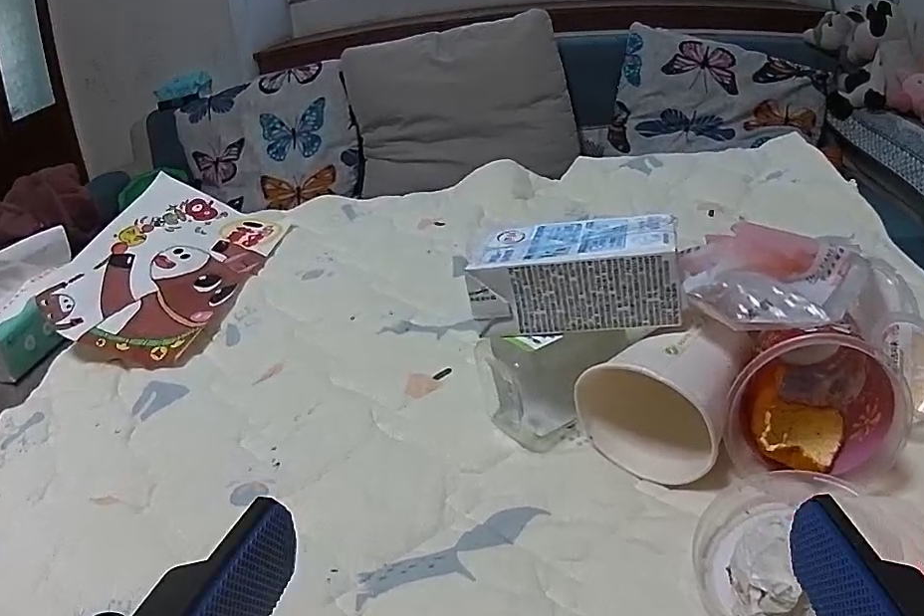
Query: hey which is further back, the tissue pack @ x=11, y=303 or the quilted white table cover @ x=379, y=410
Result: the tissue pack
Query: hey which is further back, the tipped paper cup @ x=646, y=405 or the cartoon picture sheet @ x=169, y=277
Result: the cartoon picture sheet
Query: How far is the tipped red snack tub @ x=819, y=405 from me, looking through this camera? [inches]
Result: 11.5 in
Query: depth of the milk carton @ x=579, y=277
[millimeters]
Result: 293 mm
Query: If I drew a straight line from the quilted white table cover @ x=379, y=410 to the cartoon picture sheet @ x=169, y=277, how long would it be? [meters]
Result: 0.304 m
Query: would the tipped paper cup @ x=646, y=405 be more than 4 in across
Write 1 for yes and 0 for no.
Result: 0
